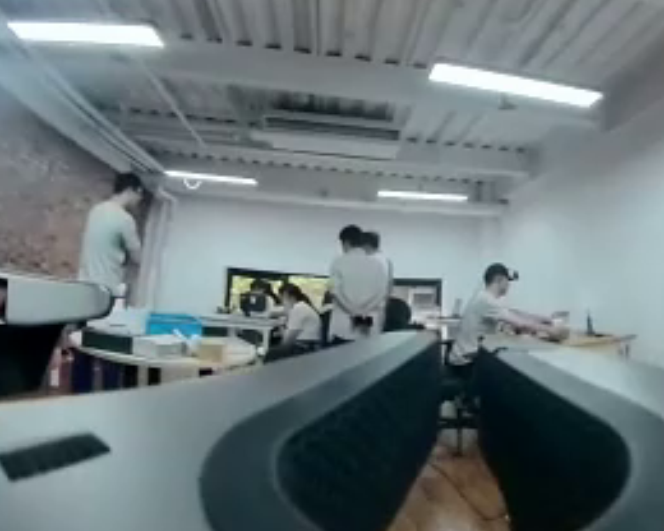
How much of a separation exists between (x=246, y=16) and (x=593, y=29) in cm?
257.9

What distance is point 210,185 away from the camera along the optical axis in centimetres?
526.2

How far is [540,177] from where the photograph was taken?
4.11 meters

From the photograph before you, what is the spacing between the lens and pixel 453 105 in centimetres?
282.9

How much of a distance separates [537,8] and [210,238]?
473.6cm

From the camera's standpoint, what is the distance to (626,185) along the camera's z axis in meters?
2.62

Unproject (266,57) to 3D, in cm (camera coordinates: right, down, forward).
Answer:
(-59.7, -158.8, 285.4)

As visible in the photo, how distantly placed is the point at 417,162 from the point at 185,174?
9.434 ft

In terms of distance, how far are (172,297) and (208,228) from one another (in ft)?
3.38

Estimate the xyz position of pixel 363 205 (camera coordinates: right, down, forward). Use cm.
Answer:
(39.9, -77.0, 510.0)

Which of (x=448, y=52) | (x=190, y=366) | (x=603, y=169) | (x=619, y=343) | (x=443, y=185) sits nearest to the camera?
(x=190, y=366)

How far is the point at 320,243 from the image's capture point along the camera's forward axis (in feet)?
17.79

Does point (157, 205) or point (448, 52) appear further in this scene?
point (157, 205)

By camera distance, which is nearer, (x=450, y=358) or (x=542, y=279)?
(x=450, y=358)

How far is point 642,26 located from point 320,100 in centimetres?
301.5

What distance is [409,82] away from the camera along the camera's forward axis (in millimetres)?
2832

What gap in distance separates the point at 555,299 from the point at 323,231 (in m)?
3.10

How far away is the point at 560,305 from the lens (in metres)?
3.87

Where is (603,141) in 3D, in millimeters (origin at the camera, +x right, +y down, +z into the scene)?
(2498, -1049, 2858)

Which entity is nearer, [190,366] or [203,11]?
[190,366]

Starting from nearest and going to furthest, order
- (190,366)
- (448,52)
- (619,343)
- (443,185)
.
1. (190,366)
2. (619,343)
3. (448,52)
4. (443,185)

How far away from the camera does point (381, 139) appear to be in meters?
3.69

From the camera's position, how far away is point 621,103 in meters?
2.46
